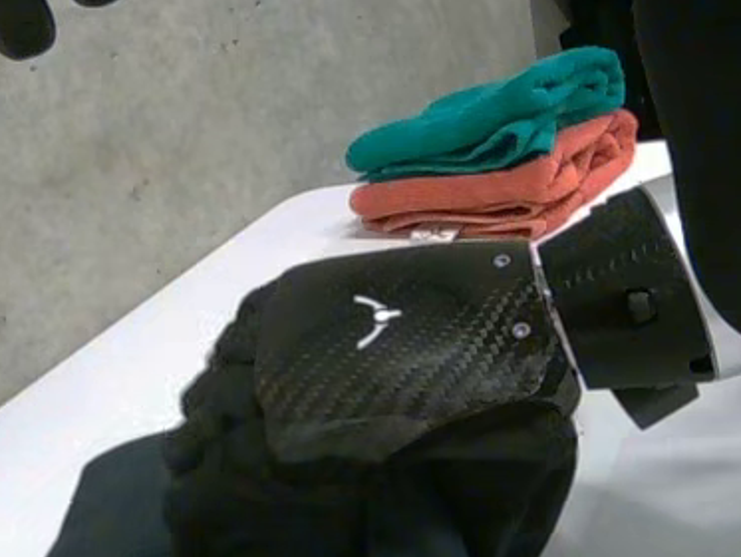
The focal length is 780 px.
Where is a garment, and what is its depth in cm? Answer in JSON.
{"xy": [529, 199], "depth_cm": 61.6}
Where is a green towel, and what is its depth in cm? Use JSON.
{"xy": [489, 126], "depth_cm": 63.1}
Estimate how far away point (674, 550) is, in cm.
31.4
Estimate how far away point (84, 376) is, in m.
0.696
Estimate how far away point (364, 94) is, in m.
1.186
